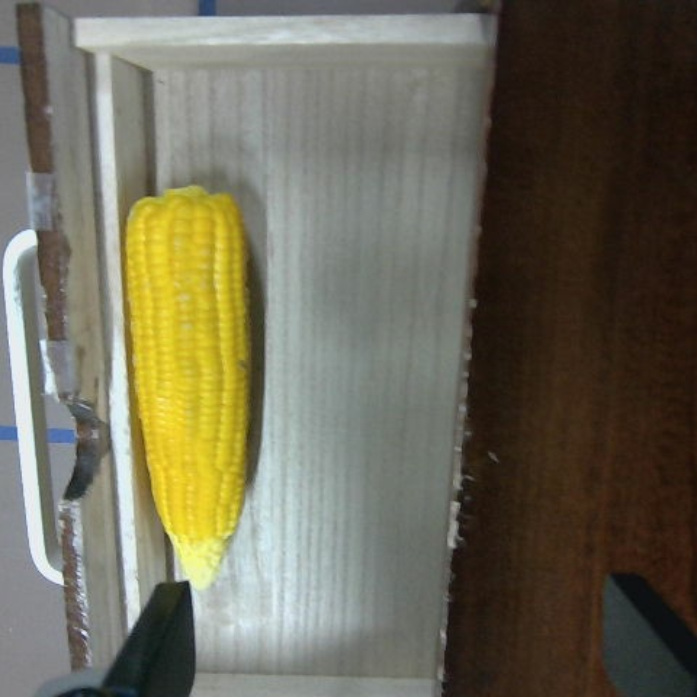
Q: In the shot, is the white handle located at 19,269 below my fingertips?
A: No.
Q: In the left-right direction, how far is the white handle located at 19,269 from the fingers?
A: About 5.8 inches to the left, I think.
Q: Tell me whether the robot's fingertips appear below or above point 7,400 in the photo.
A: In the photo, the robot's fingertips are below point 7,400.
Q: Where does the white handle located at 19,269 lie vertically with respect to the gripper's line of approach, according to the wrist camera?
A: I'd say 3.0 inches up.
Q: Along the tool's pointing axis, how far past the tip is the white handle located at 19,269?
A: The white handle located at 19,269: 5.2 inches.
